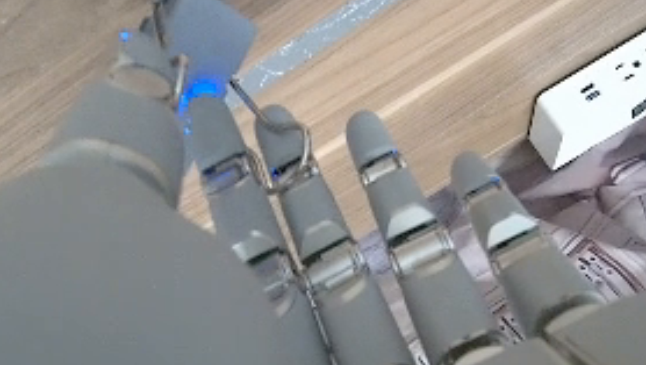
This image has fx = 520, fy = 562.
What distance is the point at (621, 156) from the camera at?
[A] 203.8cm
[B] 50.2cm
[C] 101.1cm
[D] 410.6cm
B
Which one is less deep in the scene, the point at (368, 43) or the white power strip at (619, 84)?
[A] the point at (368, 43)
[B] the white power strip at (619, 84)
A
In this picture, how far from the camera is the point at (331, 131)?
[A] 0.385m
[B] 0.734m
A
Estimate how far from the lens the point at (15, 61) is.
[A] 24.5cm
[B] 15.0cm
A
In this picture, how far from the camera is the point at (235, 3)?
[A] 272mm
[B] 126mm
A
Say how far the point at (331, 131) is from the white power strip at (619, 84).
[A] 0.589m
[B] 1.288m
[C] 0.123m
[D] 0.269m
D
